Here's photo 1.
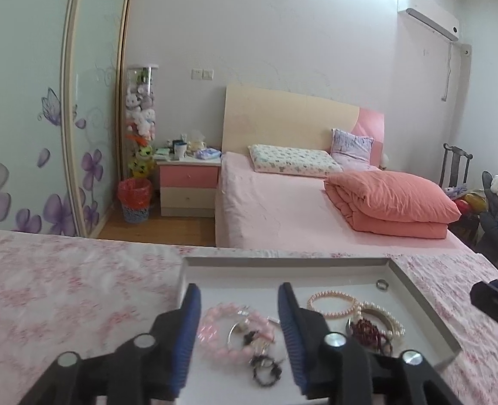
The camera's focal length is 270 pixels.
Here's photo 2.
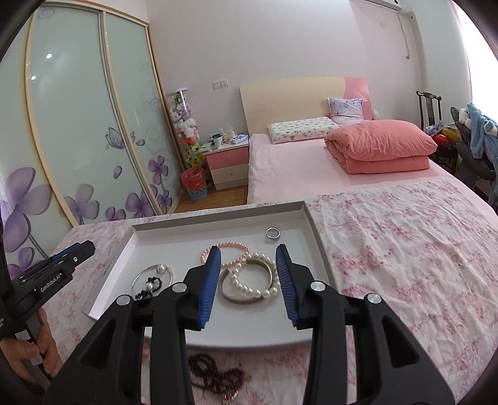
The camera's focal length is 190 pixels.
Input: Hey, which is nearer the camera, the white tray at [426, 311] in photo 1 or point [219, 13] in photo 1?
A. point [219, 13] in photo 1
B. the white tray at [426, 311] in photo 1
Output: B. the white tray at [426, 311] in photo 1
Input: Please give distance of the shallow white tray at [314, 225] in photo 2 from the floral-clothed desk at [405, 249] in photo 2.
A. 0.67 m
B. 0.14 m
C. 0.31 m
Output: B. 0.14 m
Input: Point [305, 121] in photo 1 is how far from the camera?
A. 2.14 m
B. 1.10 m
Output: A. 2.14 m
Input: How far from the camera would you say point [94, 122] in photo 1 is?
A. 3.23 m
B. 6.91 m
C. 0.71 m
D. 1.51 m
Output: D. 1.51 m
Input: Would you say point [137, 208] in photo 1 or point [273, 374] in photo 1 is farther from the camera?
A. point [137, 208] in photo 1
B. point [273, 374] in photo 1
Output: A. point [137, 208] in photo 1
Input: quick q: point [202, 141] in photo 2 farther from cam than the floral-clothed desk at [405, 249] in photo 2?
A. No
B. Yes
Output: B. Yes
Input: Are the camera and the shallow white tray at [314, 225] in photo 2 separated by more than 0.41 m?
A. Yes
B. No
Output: B. No
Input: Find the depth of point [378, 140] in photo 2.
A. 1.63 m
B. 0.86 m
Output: B. 0.86 m
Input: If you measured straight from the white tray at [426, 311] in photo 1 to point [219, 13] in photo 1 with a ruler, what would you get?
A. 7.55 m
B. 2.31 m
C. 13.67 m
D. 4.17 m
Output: B. 2.31 m
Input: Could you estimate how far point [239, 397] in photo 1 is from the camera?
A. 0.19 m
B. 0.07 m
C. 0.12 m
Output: A. 0.19 m
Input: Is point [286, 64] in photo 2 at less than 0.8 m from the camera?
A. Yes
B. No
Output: B. No
